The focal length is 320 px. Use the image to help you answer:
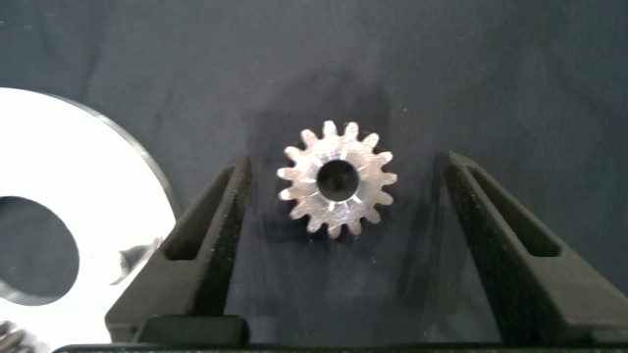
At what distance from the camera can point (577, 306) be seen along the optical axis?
65 mm

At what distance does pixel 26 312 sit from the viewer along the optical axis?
14.3 centimetres

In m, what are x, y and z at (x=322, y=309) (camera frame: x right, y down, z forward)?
(0.002, 0.062, 0.148)

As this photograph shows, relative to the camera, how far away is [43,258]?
14.6 cm

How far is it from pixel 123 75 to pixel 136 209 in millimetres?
57

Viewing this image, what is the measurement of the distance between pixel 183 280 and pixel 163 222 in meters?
0.07

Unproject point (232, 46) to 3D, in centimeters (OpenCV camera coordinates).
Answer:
(-3.6, -5.4, 13.0)

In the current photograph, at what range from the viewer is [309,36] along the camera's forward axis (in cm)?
12.9

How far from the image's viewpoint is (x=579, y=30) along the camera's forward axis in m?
0.13

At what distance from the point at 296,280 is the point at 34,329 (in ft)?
0.40

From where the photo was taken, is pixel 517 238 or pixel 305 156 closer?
pixel 517 238

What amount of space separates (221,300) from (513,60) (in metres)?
0.14

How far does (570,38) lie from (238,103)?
0.14 meters

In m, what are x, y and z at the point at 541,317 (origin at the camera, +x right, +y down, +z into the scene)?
(0.049, 0.031, 0.069)

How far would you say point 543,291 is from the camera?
6.9cm

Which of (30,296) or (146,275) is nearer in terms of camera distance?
(146,275)

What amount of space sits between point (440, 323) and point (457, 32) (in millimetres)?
129

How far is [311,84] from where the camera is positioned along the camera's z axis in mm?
132

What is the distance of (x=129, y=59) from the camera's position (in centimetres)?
13.2

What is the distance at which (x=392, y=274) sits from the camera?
145 millimetres

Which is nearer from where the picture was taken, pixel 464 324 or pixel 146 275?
pixel 146 275

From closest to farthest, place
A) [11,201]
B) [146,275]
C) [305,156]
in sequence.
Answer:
[146,275]
[305,156]
[11,201]

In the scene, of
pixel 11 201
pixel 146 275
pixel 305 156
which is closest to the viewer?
pixel 146 275
